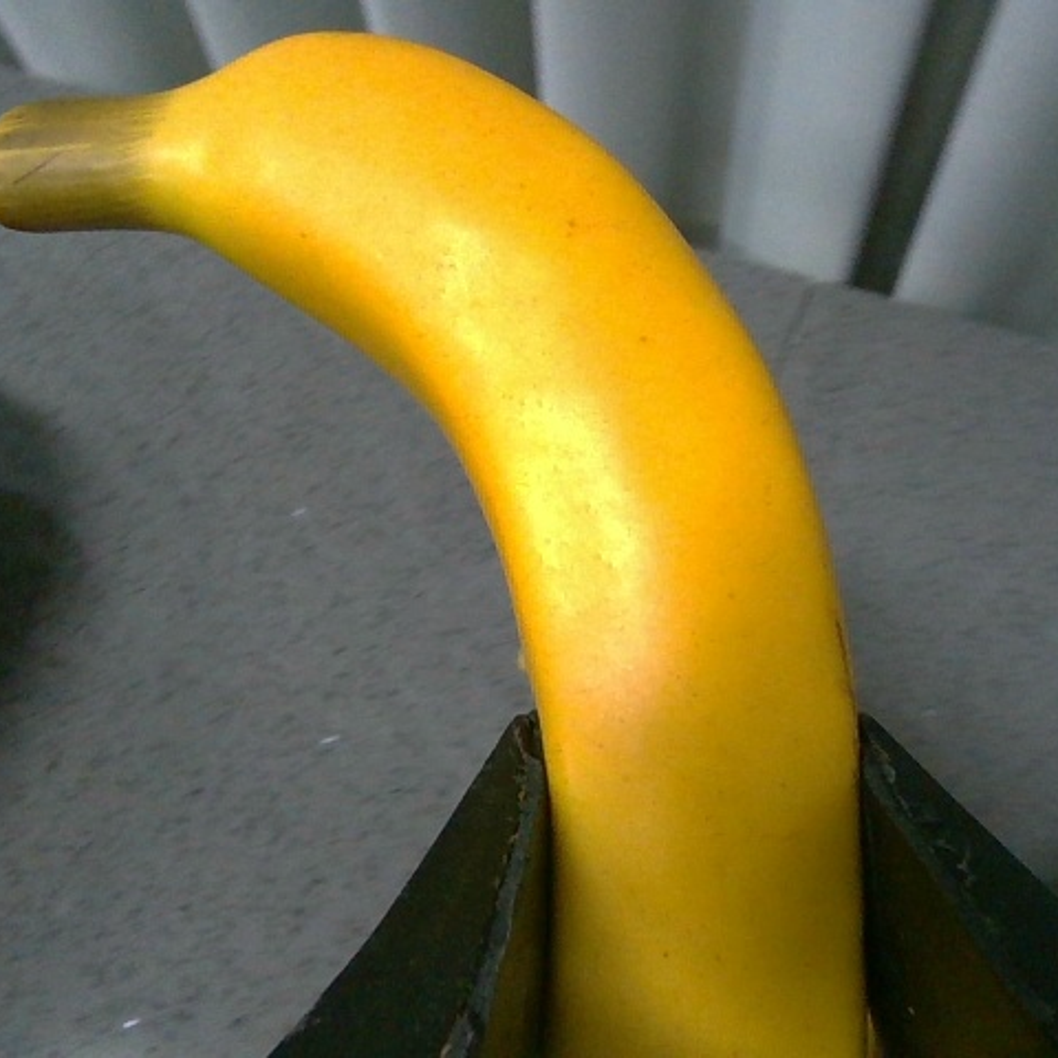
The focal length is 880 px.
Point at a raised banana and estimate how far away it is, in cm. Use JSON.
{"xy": [631, 552], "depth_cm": 8.0}
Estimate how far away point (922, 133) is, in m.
0.356
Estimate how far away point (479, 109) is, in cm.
9.1
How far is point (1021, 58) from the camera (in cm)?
30.9
